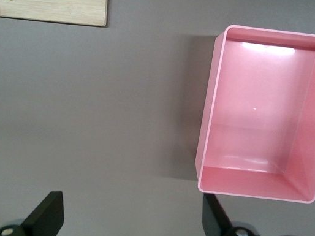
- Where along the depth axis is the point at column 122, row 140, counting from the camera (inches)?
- 21.9 inches
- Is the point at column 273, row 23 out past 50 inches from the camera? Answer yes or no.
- no
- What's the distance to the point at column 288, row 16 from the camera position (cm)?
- 48.6 centimetres
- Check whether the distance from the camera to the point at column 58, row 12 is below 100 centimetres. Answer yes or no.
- yes
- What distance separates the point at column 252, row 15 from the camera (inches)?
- 19.1 inches
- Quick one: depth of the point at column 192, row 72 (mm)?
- 515 millimetres
